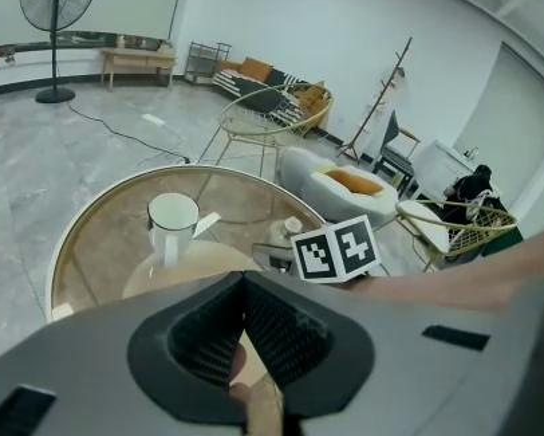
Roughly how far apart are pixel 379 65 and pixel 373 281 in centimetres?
314.5

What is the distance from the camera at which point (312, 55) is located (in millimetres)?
2407

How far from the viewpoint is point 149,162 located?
1.068 m

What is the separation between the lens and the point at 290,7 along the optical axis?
208.2 centimetres

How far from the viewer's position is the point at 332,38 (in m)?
2.166

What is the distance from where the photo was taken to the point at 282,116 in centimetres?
246.5

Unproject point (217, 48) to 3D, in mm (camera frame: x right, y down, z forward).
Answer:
(-895, -2981, 2711)

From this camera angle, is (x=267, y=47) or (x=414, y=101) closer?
(x=414, y=101)

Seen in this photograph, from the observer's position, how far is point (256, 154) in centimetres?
167.1

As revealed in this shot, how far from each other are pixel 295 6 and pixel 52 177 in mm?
3653

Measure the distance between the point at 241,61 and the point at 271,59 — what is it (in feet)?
1.914

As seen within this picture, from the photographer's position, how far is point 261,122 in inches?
95.17

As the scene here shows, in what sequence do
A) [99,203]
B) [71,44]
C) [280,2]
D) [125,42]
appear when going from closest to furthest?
[99,203]
[71,44]
[125,42]
[280,2]

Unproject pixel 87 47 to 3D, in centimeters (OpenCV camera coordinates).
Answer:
(-218.9, -195.8, 125.2)

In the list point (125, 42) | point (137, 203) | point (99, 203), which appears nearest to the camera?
point (99, 203)

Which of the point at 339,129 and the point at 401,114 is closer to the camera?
the point at 401,114

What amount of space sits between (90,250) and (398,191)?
2.377 meters

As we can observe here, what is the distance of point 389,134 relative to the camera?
1.665m

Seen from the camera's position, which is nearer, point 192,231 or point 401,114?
point 192,231

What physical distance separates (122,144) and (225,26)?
3226 mm

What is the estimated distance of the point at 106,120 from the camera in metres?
1.166

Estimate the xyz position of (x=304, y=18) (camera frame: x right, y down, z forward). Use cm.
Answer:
(61.7, -289.5, 211.9)

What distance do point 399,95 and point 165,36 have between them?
11.728 feet
